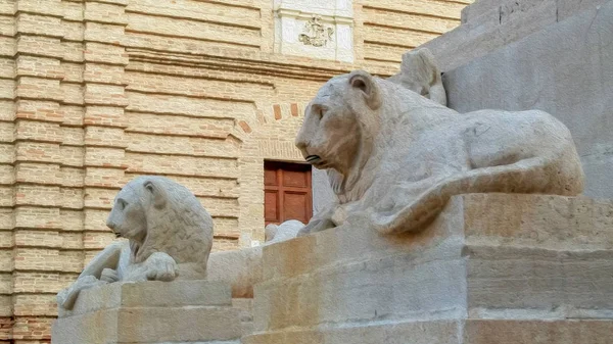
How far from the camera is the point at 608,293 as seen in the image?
342cm

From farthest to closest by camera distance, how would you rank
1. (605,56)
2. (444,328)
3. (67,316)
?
(67,316)
(605,56)
(444,328)

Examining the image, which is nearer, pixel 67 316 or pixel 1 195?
pixel 67 316

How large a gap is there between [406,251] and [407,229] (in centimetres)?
8

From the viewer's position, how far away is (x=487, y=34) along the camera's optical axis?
639cm

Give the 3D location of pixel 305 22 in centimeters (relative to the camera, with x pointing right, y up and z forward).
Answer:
(-1, 242, 1623)

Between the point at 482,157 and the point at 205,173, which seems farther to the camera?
the point at 205,173

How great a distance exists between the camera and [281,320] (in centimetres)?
429

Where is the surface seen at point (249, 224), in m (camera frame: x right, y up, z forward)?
(-0.87, -0.80, 15.37)

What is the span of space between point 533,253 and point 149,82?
1246 centimetres

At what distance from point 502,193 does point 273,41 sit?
13.0 meters

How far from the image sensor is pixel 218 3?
628 inches

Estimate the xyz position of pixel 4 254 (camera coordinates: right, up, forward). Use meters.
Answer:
(-4.11, -1.13, 13.66)

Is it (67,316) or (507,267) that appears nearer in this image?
(507,267)

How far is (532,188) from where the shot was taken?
3559mm

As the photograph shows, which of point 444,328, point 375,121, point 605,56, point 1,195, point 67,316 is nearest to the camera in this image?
point 444,328

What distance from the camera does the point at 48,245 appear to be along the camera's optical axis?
1378cm

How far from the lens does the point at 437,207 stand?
3.49 meters

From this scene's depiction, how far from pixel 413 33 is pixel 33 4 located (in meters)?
6.59

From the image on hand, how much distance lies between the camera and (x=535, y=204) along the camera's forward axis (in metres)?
3.43

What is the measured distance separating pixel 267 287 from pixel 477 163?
122 centimetres

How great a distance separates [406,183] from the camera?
379 cm

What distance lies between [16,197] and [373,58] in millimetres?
6405
